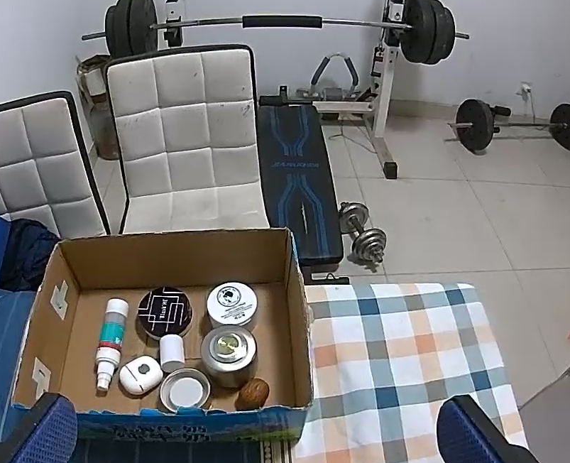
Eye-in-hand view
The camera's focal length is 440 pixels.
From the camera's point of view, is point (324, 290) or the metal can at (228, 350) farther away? That's point (324, 290).
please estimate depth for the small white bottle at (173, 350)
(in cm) It's roughly 54.6 cm from the lens.
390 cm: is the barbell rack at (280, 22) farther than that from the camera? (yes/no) No
